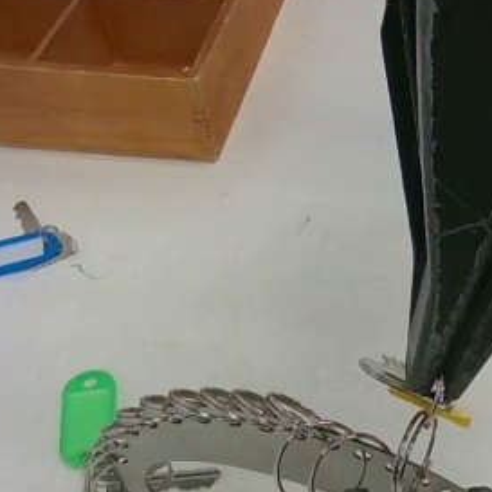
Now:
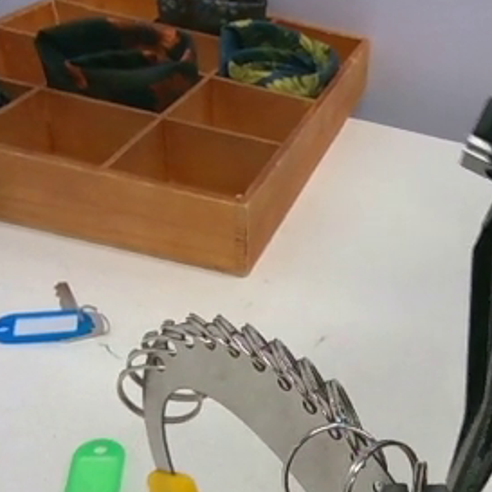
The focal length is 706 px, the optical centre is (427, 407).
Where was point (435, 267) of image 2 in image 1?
hidden
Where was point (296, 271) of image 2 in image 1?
[270, 145]
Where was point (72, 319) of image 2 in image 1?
[38, 243]
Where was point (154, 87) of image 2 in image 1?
out of view
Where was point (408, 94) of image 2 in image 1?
out of view
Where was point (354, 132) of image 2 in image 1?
out of view
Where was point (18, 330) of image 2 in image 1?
out of view
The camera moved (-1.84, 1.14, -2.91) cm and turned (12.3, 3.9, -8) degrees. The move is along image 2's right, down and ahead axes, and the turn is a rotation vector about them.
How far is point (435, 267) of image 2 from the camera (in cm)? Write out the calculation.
Same point in image 1: hidden, so can't triangulate
Depth ~ 47.6 cm
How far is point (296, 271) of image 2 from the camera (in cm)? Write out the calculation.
Same point in image 1: (270, 145)
Lens distortion: small
With the camera's turn undone = (270, 145) rotated by (-12.3, -3.9, 8) degrees = (256, 283)
Parallax in x = 256 - 296 = -40 px
Pixels from centre = 256 - 427 = -171 px
Depth = (focal length * move right - pixels from centre * move ahead) / parallax = (706 * (-1.84) - (-171) * (-2.91)) / (-40) = (-1299.04 - 497.61) / (-40) = -1796.65 / (-40) = 44.9 cm
